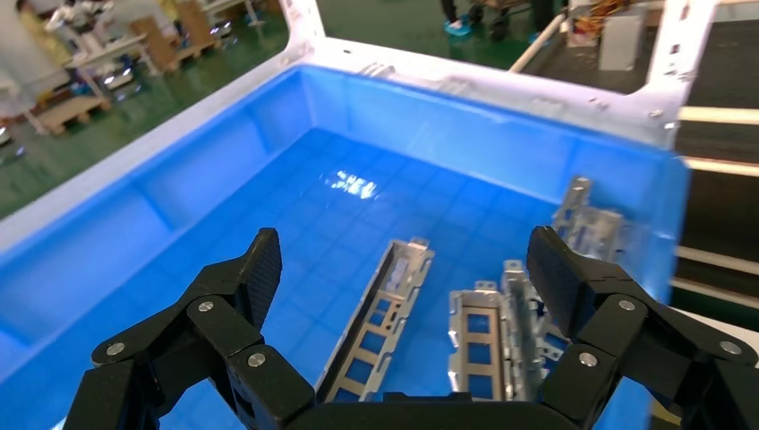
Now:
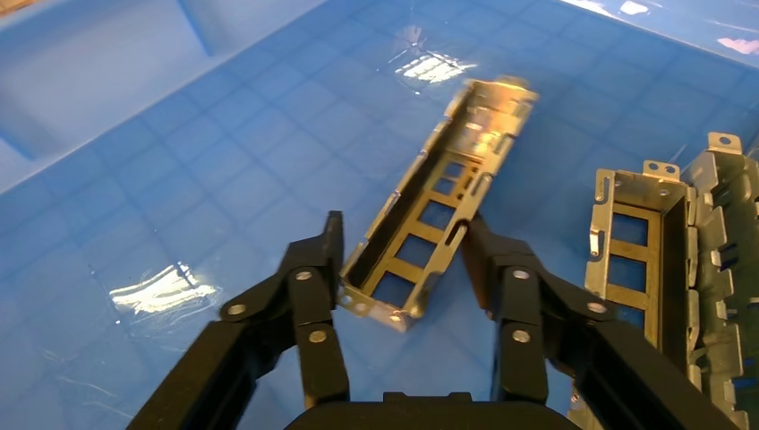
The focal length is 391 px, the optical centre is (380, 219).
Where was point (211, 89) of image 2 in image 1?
[176, 256]
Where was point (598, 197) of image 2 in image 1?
[452, 311]
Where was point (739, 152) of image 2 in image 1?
[521, 271]
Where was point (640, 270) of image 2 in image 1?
[487, 349]
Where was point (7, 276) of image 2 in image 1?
out of view
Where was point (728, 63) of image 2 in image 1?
[526, 197]
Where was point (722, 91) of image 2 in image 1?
[525, 218]
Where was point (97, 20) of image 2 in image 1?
[88, 226]
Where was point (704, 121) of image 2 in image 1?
[517, 240]
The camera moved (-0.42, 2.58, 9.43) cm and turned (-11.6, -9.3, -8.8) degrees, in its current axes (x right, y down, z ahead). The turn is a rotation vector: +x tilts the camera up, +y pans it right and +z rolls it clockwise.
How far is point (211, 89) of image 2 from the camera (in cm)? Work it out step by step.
Same point in image 1: (176, 256)
Lens distortion: small
Without the rotation = (176, 256) rotated by (11.6, 9.3, 8.8) degrees = (253, 152)
Shift in y = 152 - 89 = 63 px
Pixels from centre = 152 - 219 = -67 px
Depth = (focal length × move down - pixels from centre × move ahead) / shift = (391 × 2.58 - (-67) × 9.43) / 63 = (1008.78 - (-631.81)) / 63 = 1640.59 / 63 = 26.0 cm
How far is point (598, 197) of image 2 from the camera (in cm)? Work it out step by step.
Same point in image 1: (452, 311)
Lens distortion: small
Without the rotation = (452, 311) rotated by (11.6, 9.3, 8.8) degrees = (508, 247)
Shift in x = 508 - 598 = -90 px
Pixels from centre = 508 - 380 = 128 px
Depth = (focal length × move right - pixels from centre × move ahead) / shift = (391 × (-0.42) - 128 × 9.43) / (-90) = (-164.22 - 1207.04) / (-90) = -1371.26 / (-90) = 15.2 cm
